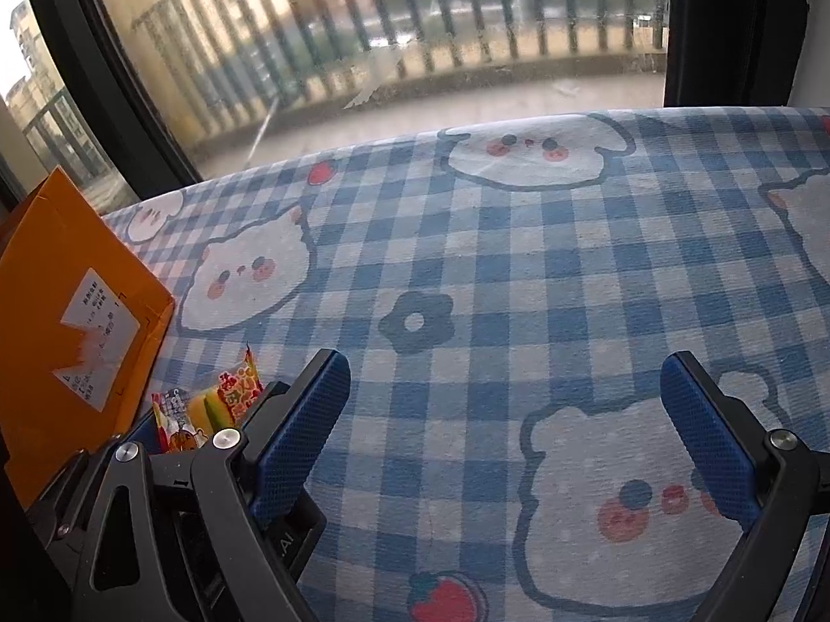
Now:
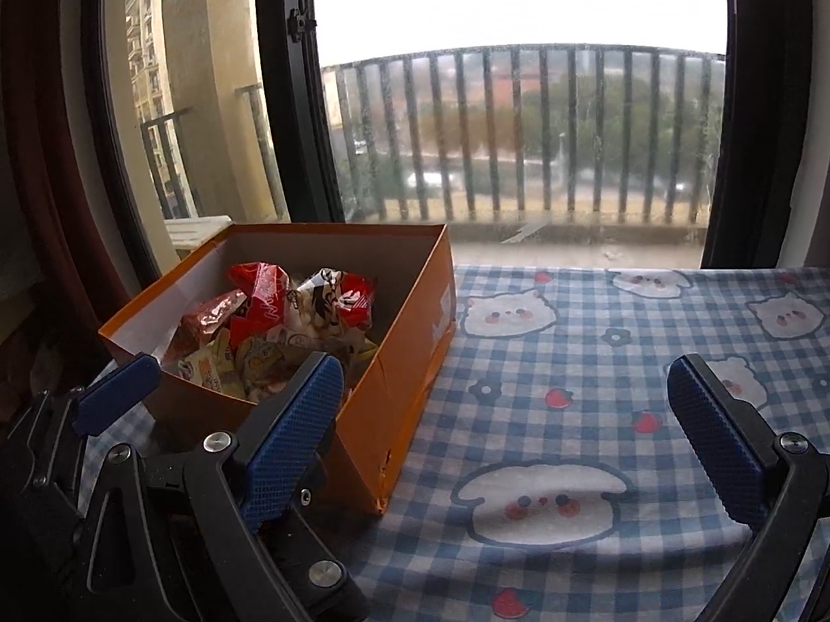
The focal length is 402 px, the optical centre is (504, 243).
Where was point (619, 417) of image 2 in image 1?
[379, 581]
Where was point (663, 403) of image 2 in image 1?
[500, 551]
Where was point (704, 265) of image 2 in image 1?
[669, 96]
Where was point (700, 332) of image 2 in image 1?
[645, 290]
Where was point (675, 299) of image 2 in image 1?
[587, 188]
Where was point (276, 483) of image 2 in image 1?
on the gripper
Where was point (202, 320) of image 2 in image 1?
out of view
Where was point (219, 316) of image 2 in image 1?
out of view
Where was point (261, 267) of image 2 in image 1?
out of view
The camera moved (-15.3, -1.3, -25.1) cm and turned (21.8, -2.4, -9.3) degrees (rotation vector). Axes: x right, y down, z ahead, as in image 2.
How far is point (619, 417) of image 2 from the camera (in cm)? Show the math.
Same point in image 1: (379, 581)
Lens distortion: too large to triangulate
Estimated depth ≈ 29.9 cm
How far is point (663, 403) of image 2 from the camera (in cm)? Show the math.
Same point in image 1: (500, 551)
Lens distortion: too large to triangulate
Estimated depth ≈ 30.7 cm
